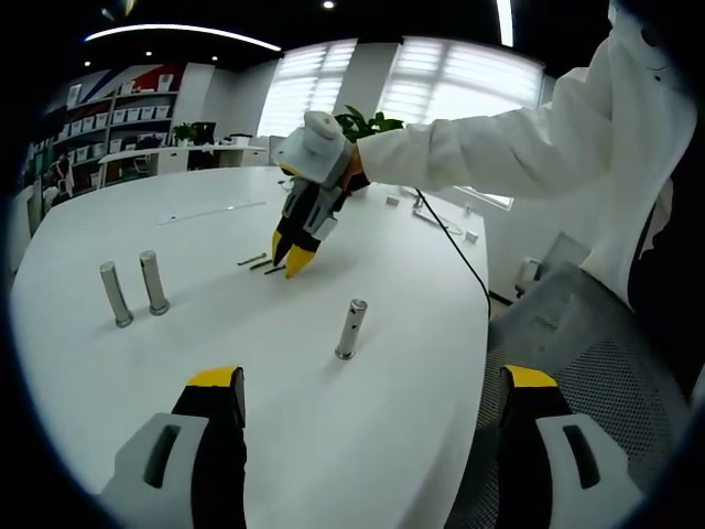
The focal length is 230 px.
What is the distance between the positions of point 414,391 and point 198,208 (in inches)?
21.46

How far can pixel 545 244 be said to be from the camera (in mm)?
1840

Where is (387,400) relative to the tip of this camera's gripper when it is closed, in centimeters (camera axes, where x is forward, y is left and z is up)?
(6.4, -1.4, -5.6)

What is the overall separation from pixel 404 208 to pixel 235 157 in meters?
2.856

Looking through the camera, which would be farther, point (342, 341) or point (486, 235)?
point (486, 235)

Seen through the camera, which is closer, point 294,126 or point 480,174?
point 480,174

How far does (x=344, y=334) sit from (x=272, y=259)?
169mm

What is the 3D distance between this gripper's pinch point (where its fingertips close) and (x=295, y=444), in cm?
8.5

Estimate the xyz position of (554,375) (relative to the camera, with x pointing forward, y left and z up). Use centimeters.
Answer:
(17.6, -20.7, -11.8)

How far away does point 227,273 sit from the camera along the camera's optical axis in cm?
26.6

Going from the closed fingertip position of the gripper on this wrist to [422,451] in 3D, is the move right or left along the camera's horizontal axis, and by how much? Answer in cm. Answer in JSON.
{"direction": "right", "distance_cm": 4.0}

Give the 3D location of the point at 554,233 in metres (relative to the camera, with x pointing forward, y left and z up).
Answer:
(1.757, -1.863, 0.360)

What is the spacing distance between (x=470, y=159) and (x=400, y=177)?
89 millimetres

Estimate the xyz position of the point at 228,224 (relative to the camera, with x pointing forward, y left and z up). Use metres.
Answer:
(0.390, 0.270, 0.087)

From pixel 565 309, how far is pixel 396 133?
30.5cm

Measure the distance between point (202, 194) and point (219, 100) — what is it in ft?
17.216

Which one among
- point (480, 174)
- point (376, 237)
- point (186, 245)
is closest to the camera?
point (480, 174)

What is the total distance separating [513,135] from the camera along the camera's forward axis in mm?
193

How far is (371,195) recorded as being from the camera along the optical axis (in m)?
1.015

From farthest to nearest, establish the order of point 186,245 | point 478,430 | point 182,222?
point 182,222
point 186,245
point 478,430

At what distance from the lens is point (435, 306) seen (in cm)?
33.8

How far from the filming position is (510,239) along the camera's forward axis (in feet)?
6.687

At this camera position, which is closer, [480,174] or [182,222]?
[480,174]

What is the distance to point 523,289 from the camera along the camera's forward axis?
1430 millimetres

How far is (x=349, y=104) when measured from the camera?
2.399 metres

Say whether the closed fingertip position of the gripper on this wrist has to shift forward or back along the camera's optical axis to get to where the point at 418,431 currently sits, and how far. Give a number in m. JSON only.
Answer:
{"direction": "forward", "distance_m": 0.041}

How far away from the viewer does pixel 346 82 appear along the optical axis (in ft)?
7.574
